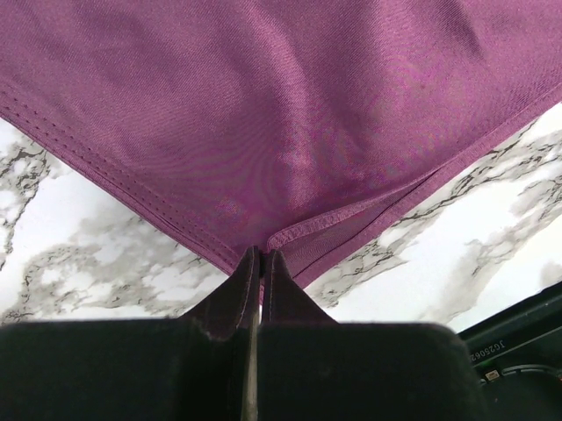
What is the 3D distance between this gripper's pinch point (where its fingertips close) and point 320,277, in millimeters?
41

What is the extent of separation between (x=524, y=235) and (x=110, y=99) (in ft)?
0.65

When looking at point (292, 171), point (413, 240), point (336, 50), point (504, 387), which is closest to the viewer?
point (336, 50)

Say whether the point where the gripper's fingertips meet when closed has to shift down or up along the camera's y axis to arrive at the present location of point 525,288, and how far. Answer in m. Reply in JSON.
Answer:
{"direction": "down", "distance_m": 0.023}

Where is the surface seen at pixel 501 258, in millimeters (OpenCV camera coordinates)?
(114, 23, 177)

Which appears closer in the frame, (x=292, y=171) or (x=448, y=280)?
(x=292, y=171)

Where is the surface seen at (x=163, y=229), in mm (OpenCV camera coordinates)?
(-54, 7, 156)

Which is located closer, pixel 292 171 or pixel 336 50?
pixel 336 50

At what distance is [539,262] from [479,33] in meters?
0.12

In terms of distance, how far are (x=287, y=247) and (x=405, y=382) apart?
0.14 meters

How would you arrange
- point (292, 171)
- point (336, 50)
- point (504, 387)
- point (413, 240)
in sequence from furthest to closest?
point (504, 387)
point (413, 240)
point (292, 171)
point (336, 50)

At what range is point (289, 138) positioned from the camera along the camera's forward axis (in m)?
0.14

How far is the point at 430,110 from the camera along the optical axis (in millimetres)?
136

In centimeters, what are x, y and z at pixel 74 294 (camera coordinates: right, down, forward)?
(-10.9, 4.2, 17.8)

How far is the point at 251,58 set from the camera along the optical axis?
0.12 m

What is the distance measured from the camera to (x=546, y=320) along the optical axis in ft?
0.67

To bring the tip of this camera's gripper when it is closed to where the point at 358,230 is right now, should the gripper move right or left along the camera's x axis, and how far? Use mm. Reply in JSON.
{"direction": "right", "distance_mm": 42}

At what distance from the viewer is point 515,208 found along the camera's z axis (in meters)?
0.16

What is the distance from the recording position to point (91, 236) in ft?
0.53

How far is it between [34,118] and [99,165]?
0.03 m

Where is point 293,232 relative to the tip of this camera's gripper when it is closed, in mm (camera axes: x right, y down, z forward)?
(11, -10, 13)

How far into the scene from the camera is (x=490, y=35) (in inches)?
4.86

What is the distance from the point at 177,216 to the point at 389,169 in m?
0.10

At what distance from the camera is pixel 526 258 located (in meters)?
0.18

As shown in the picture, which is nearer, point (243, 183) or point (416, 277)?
point (243, 183)

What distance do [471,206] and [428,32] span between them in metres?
0.08

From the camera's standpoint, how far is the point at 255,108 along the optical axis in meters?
0.13
